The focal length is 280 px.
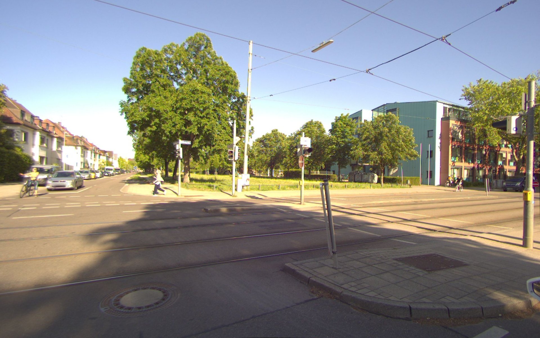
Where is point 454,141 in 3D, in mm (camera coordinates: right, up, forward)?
(29831, 4648, 45287)

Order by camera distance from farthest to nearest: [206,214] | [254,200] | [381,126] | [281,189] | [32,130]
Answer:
1. [32,130]
2. [381,126]
3. [281,189]
4. [254,200]
5. [206,214]

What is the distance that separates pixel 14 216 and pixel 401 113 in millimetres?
53495

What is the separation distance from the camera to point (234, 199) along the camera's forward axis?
15.3 metres

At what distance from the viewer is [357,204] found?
42.5 ft

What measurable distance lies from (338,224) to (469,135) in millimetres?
51438

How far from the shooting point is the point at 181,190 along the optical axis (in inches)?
757

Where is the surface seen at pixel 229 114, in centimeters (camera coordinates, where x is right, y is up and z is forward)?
(-369, 472, 2414)

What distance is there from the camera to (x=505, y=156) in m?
53.7

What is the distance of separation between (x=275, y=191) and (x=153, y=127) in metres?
10.5

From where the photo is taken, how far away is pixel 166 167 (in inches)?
1721

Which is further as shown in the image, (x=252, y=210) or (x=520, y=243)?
(x=252, y=210)

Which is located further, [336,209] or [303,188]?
[303,188]

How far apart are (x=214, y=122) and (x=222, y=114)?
1.84m

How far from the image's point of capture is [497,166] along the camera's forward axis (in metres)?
52.3

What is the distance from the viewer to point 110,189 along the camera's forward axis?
20.1 m

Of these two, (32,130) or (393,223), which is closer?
(393,223)

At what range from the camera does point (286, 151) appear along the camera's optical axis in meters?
50.5

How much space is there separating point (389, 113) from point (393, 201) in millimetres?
23617

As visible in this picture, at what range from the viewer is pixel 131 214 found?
28.9ft

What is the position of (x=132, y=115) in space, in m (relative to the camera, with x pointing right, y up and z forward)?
(-10.38, 3.94, 20.65)

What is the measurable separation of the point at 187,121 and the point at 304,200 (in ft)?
46.4

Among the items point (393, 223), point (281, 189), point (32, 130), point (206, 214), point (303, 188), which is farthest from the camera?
point (32, 130)
